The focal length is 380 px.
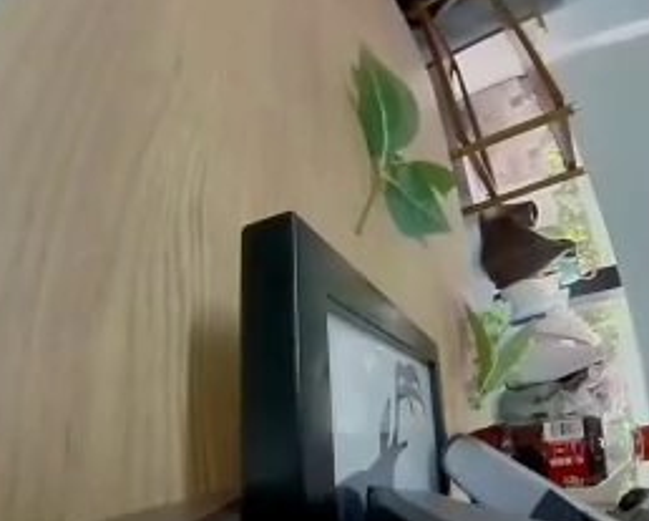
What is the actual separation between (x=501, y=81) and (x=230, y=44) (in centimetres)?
137.2

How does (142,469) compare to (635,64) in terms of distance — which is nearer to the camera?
(142,469)

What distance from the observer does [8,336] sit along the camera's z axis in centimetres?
6.9

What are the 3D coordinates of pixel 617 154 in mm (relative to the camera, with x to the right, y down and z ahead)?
(985, -382, 1112)

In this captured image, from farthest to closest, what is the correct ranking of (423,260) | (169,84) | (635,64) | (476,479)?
(635,64) → (423,260) → (476,479) → (169,84)

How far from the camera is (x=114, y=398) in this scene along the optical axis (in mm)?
85

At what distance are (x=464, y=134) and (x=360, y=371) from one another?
0.840 metres

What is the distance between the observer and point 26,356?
0.071 meters

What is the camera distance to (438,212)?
0.319 m

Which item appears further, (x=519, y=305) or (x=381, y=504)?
(x=519, y=305)

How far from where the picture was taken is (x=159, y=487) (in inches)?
3.38

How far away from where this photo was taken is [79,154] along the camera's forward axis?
9.6 centimetres

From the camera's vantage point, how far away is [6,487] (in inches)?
2.26

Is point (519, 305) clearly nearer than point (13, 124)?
No

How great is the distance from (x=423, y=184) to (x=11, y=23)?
0.274 m

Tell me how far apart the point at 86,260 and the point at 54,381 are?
32 mm

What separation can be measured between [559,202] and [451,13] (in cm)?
83.0

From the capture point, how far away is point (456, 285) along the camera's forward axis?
1.246ft

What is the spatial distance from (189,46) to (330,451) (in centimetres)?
16.0

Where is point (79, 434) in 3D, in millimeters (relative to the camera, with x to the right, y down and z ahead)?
(-58, 39, 75)

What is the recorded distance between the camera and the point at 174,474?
91mm

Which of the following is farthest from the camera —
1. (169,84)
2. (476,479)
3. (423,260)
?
(423,260)

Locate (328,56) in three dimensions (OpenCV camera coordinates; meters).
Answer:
(0.003, -0.148, 0.266)
